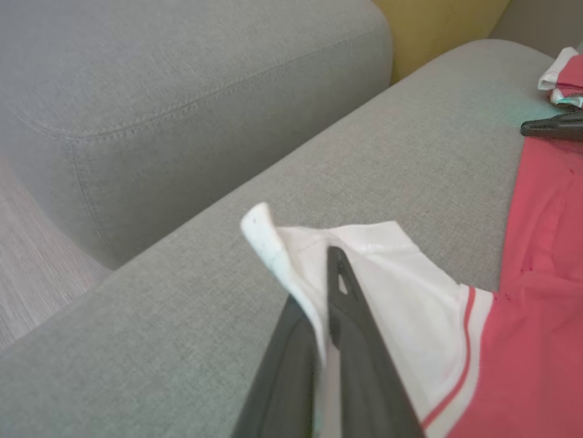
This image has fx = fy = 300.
Question: distance from camera to the spot at pixel (366, 193), in meters? Return JSON.
Answer: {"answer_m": 0.215}

Question: What's the distance between the spot at pixel (521, 97) and the spot at pixel (136, 294), in meters? Return JSON.
Answer: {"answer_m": 0.419}

Question: Let me know the depth of the spot at pixel (206, 415). (in meters) Return JSON.
Answer: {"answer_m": 0.134}

Question: Where along the depth axis is the spot at pixel (521, 97), counting from the camera, in meters? Return JSON.
Answer: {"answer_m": 0.312}

Question: Find the real distance, not the image one, between the spot at pixel (232, 276) and the spot at pixel (495, 260). (in meters) Return JSON.
Answer: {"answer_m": 0.171}

